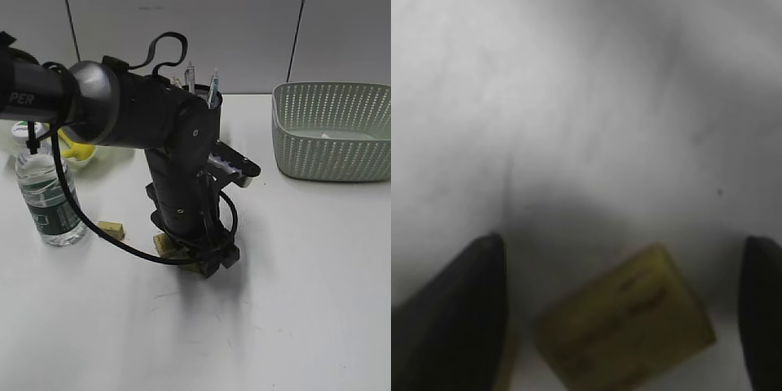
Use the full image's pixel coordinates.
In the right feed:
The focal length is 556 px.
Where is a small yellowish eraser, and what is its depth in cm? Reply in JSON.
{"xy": [624, 341], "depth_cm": 11.6}
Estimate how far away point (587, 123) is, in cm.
11.5
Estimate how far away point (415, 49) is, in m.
0.111
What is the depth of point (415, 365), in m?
0.073
